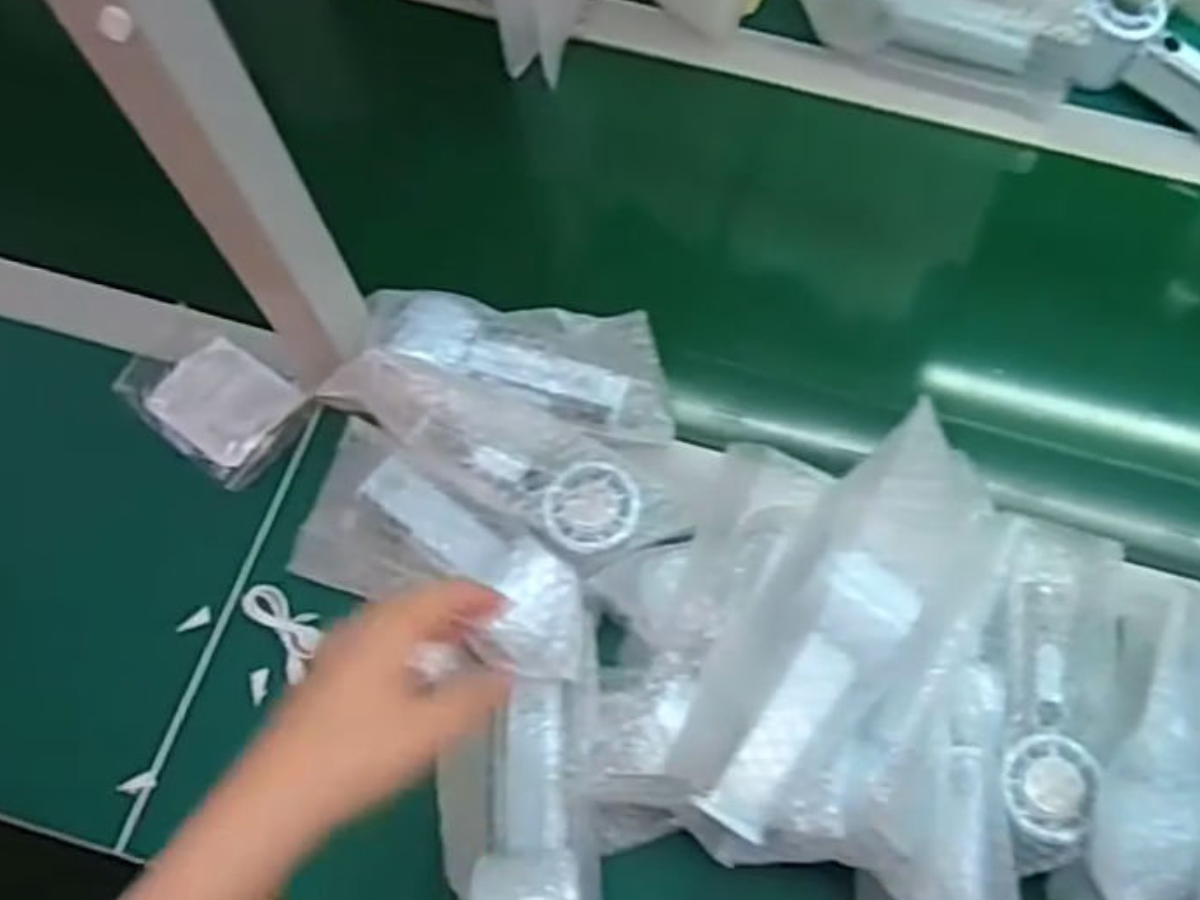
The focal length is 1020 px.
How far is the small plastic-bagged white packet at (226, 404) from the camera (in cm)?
67.8
